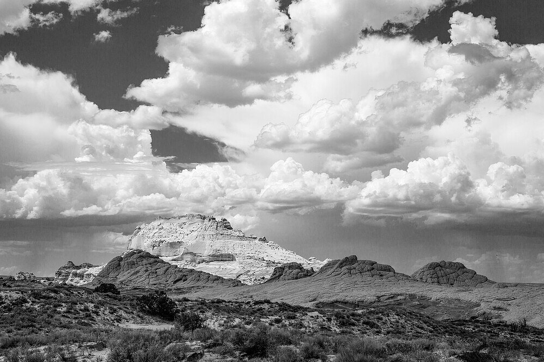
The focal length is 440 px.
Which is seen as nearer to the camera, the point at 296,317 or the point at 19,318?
the point at 19,318

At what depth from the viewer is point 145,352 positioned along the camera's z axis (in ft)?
56.2

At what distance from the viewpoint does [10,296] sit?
46.0 meters

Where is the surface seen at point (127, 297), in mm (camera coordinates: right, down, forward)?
(-20221, 16477, 62059)

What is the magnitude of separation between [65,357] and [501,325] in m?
57.4

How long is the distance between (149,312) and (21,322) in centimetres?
1633

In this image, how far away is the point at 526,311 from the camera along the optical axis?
76987 mm

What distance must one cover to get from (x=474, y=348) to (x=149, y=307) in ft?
136

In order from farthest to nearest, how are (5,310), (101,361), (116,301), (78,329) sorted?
(116,301), (5,310), (78,329), (101,361)

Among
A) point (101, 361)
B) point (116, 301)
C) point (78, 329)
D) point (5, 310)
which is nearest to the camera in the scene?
point (101, 361)

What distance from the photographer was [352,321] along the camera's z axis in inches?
1819

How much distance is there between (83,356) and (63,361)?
97 centimetres

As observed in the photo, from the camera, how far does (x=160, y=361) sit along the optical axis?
54.2 ft

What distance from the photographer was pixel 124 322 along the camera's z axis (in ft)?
152

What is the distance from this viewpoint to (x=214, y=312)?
159ft

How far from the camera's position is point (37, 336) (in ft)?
86.1

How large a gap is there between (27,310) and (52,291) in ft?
28.6

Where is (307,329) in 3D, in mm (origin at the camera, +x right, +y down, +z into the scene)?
(3345, 14061, 41872)

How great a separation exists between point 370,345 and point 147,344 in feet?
30.8

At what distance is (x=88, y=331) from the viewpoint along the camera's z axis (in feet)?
93.5

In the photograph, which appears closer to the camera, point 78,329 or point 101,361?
point 101,361

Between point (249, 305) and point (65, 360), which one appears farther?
point (249, 305)

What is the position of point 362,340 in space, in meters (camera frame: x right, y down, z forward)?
(4.12, 7.32, 20.33)
